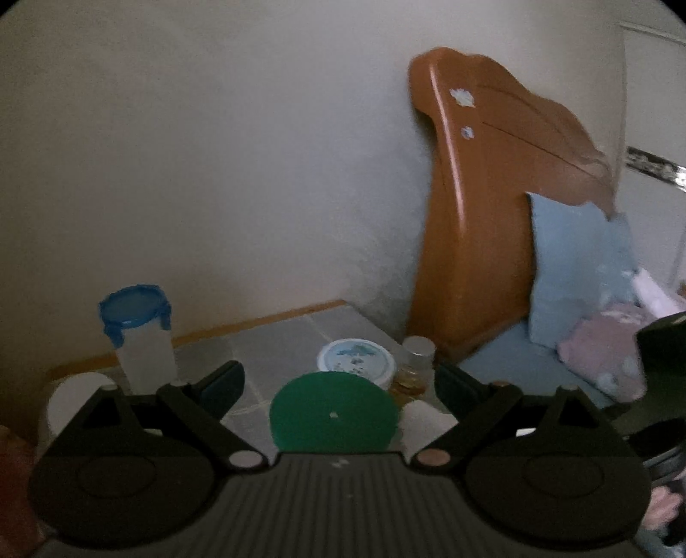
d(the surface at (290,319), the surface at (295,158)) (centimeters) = 27.7
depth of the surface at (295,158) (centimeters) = 46.9
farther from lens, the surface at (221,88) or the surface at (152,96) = surface at (221,88)
